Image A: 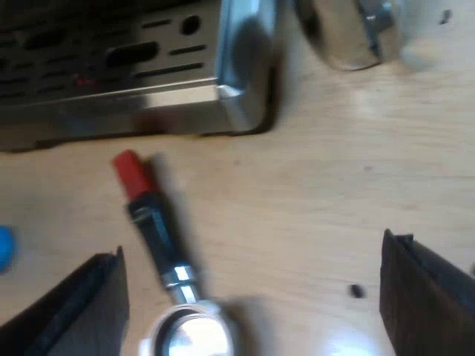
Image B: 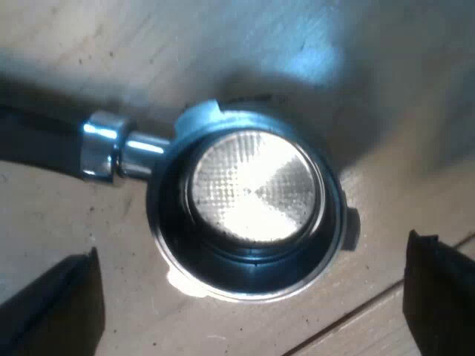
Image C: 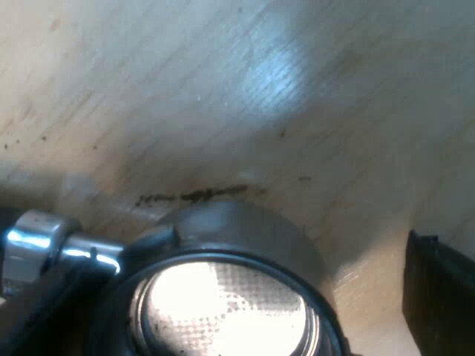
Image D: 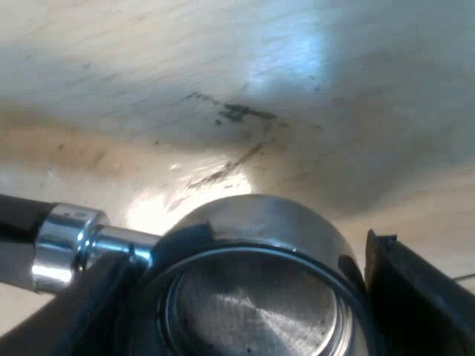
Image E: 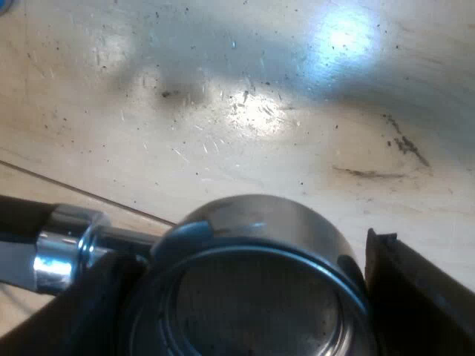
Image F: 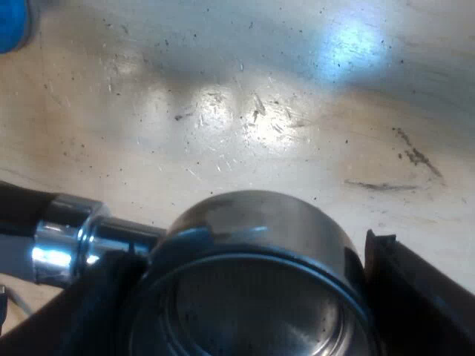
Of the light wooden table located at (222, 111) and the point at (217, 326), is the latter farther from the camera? No.
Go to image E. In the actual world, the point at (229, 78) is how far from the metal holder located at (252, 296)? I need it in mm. 153
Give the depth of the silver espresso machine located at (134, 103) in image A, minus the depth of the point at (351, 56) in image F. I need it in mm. 145
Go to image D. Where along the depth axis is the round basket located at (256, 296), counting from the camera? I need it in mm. 125
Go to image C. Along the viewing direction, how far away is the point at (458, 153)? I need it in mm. 115
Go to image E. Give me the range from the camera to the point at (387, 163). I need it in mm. 234
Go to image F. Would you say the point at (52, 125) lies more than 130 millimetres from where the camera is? Yes.
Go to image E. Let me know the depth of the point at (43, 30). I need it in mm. 272
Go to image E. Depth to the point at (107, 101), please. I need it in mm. 275
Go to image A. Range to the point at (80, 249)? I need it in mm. 413
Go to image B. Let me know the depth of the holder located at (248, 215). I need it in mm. 152
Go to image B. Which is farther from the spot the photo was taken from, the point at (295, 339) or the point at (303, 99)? point at (295, 339)
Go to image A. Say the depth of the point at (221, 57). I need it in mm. 340
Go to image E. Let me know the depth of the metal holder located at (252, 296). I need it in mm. 119
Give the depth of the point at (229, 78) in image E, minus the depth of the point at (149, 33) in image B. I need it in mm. 85
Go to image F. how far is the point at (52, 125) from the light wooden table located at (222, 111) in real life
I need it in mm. 124
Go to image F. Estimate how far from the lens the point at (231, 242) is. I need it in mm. 97
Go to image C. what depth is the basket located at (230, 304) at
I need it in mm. 118
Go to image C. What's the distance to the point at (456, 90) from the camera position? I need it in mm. 110
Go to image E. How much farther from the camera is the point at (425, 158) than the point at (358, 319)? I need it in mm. 118
